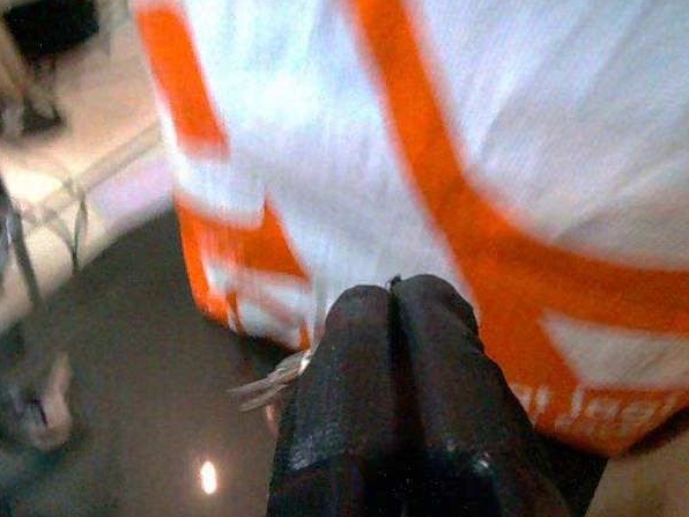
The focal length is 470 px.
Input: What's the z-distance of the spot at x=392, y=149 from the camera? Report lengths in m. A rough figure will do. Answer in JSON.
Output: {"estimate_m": 0.14}
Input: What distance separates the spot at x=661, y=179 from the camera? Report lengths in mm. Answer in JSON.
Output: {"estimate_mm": 114}
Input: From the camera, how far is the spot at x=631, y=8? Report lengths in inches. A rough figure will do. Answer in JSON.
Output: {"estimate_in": 4}
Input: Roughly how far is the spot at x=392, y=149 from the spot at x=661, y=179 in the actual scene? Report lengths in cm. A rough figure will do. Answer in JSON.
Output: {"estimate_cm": 7}
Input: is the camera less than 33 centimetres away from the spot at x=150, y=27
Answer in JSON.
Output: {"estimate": true}
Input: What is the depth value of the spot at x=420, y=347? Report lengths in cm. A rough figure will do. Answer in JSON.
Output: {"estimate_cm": 7}
